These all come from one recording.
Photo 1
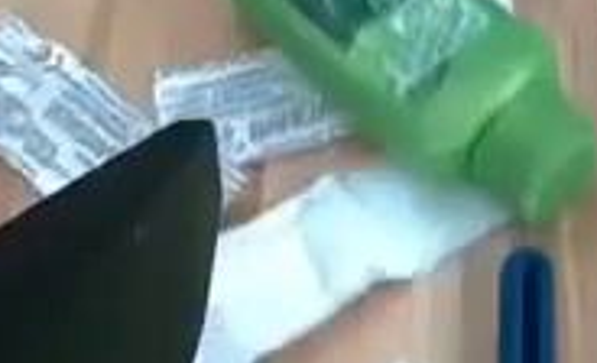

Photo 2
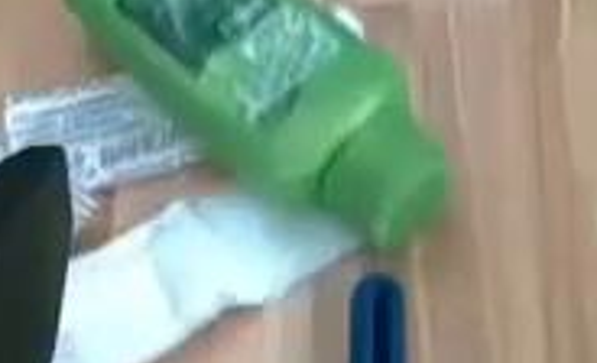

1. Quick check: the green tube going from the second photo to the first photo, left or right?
right
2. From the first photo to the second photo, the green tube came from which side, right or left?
right
